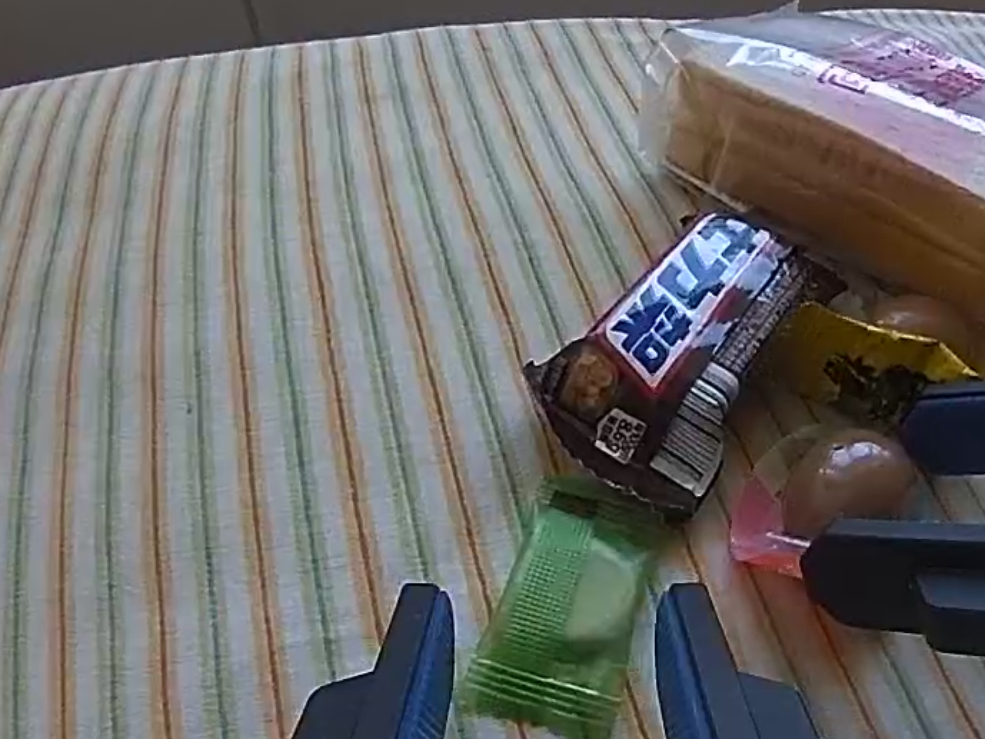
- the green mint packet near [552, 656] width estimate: 2.2cm
